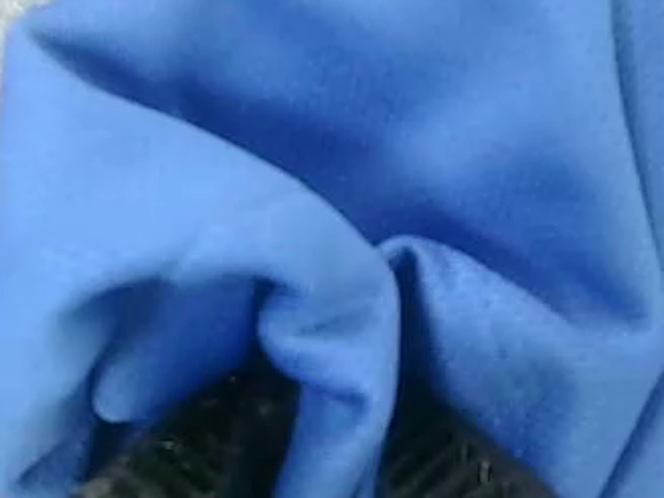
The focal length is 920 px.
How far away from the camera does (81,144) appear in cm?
10.4

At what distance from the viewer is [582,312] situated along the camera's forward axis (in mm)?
118

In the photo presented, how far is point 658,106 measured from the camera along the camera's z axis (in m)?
0.12

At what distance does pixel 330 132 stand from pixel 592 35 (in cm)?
3.5

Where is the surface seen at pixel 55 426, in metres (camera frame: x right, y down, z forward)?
(-0.032, 0.021, 0.108)

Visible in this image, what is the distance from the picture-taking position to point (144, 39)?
11.4 cm

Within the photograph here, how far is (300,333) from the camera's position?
10.4 centimetres

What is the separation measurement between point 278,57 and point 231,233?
31mm

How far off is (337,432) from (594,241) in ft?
0.13

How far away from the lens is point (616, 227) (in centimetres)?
11.5

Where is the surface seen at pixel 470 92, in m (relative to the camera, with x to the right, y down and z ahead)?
(0.018, -0.020, 0.116)

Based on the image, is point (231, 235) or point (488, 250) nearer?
point (231, 235)

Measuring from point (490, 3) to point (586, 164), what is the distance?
0.075ft

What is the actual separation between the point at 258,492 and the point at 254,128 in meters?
0.05

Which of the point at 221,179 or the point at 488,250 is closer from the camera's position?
the point at 221,179

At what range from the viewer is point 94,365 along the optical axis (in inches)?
4.20

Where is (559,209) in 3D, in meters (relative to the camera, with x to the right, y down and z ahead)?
(0.029, -0.005, 0.116)

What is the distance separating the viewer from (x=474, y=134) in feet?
0.39

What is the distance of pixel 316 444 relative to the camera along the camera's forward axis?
0.353 feet
